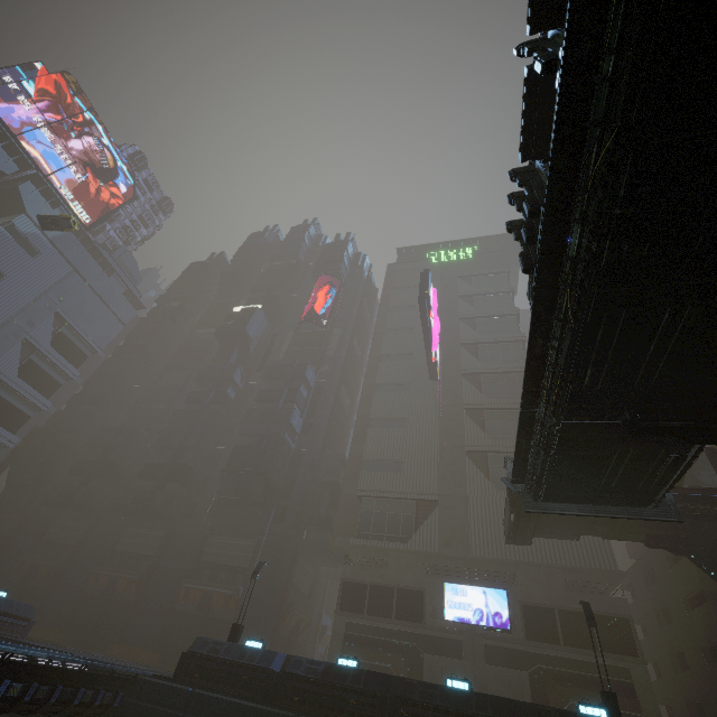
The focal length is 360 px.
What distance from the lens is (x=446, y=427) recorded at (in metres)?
43.8

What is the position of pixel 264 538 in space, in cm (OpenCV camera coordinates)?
(-1016, 1953, 3894)

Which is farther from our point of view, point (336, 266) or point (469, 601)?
point (336, 266)

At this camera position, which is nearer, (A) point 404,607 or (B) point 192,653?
(B) point 192,653

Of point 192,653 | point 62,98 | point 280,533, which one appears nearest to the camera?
point 192,653

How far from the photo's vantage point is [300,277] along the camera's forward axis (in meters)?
79.2

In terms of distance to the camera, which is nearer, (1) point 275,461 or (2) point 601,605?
(2) point 601,605

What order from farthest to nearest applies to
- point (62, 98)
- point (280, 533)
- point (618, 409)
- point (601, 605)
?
point (62, 98) > point (280, 533) > point (601, 605) > point (618, 409)

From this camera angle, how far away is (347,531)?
134 feet

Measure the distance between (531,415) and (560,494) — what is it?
471 cm

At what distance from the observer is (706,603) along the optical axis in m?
24.8

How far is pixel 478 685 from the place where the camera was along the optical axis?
2717cm

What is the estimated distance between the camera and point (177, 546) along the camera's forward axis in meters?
40.8

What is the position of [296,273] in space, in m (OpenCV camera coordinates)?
(-13.61, -18.52, 78.50)

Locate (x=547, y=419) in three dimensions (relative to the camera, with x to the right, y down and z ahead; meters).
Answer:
(6.22, 2.01, 11.80)

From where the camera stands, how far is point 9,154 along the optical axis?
5069 cm

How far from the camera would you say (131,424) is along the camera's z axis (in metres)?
56.5

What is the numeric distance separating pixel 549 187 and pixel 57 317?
68518 mm

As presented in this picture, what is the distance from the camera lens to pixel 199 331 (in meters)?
73.2

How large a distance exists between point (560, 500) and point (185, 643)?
3633 centimetres

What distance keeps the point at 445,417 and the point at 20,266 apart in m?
61.4

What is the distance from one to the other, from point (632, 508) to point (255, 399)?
4397cm

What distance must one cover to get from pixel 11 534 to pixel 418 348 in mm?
60186
